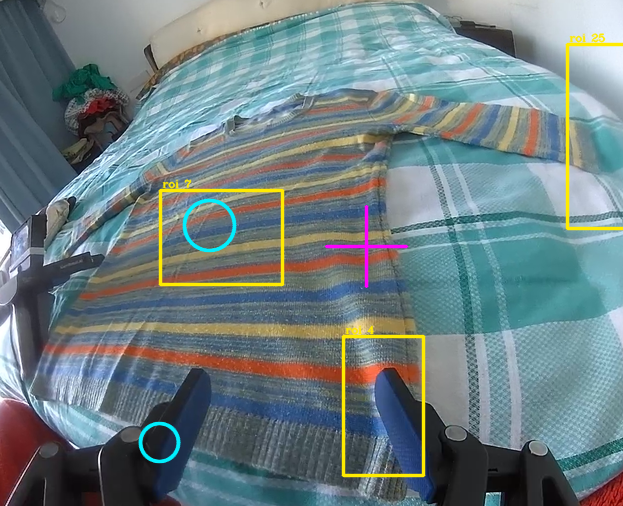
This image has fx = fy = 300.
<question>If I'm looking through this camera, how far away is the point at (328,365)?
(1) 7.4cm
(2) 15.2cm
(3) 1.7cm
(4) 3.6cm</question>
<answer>(2) 15.2cm</answer>
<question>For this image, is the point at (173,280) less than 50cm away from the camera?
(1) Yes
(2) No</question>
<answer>(1) Yes</answer>
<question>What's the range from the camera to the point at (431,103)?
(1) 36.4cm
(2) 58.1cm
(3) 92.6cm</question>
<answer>(1) 36.4cm</answer>
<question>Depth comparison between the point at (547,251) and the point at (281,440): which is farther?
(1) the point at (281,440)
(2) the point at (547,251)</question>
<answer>(2) the point at (547,251)</answer>
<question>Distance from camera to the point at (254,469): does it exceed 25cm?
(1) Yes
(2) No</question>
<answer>(2) No</answer>
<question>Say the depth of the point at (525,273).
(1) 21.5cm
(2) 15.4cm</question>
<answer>(2) 15.4cm</answer>
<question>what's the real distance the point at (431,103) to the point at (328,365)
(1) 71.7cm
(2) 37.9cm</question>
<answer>(2) 37.9cm</answer>
